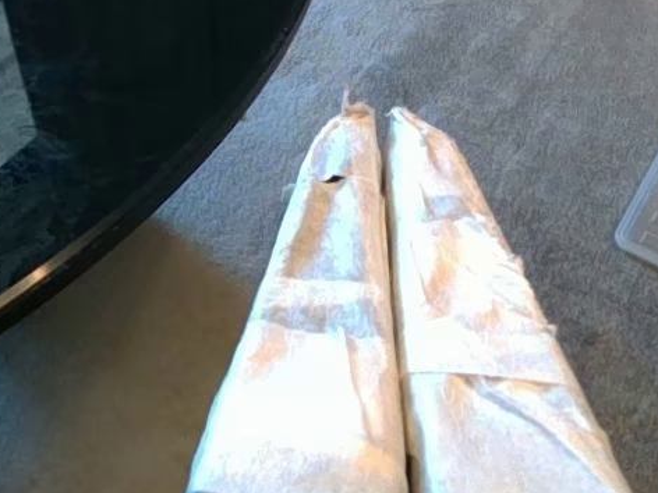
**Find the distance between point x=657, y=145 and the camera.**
106.8 cm.

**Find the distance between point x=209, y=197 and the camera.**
96.9 cm.

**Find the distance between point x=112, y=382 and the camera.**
83.2 cm.

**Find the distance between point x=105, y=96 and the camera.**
43.7 cm.

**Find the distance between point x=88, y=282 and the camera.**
89.4 cm.

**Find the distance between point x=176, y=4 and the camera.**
48.4 cm.

